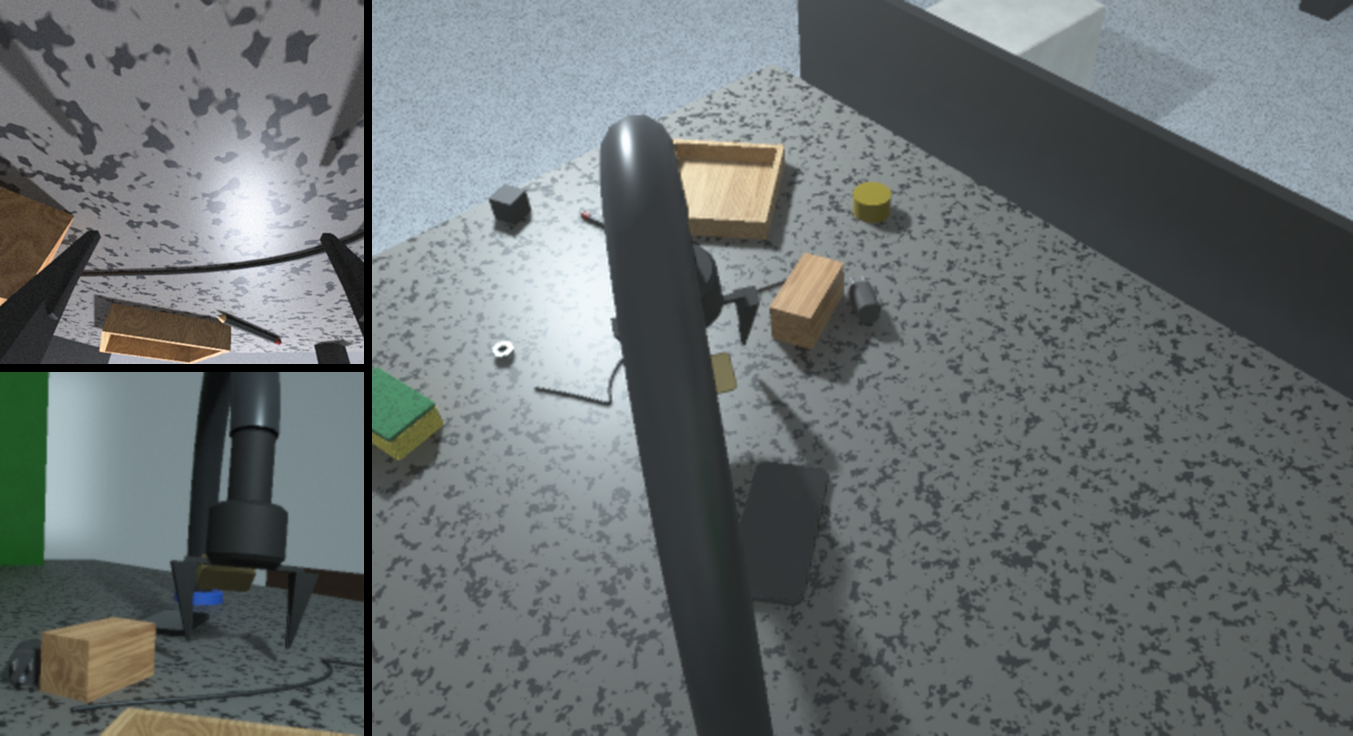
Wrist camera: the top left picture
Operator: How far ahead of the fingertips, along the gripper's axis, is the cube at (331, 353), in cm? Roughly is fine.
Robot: 4
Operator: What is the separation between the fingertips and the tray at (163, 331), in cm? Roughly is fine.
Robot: 22
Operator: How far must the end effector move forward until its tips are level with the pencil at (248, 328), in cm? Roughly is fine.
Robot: 4
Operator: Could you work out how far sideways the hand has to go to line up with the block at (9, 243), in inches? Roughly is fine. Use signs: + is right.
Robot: -4
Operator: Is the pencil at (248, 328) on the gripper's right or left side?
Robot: right
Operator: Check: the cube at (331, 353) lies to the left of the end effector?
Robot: Nope
